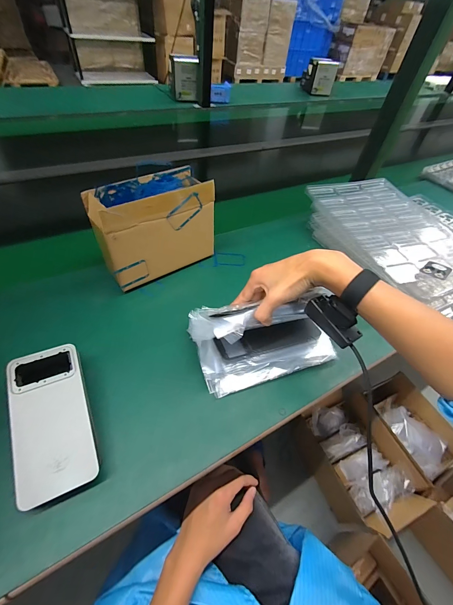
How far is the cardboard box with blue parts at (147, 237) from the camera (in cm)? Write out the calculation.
Opposite edges: (95, 236), (215, 189)
Real size ≈ 22.7 cm
Size in the image = √((215 − 95)² + (236 − 189)²) = 129 px
Focal length ≈ 270 px
Distance from the camera = focal length × real size ÷ size in the image = 270 × 22.7 ÷ 129 = 47.5 cm
